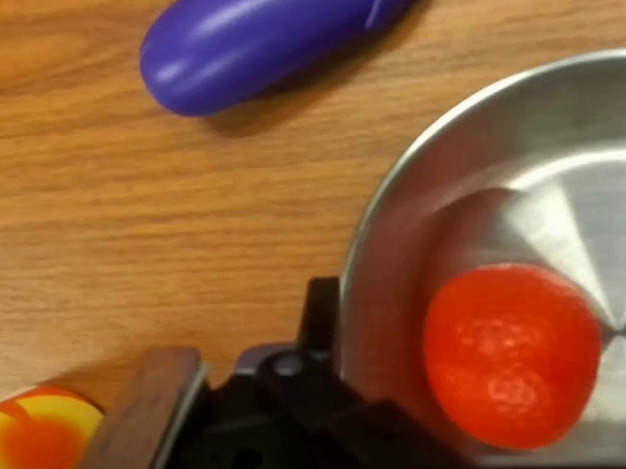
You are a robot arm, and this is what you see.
Input: Which way, left or right, should the red ball be pushed, as seen from the camera, to bring it to the middle of the picture?
Output: Left.
Input: Suppose the red ball gets bumped rightward in the photo. Does that move it toward the centre?
Output: No.
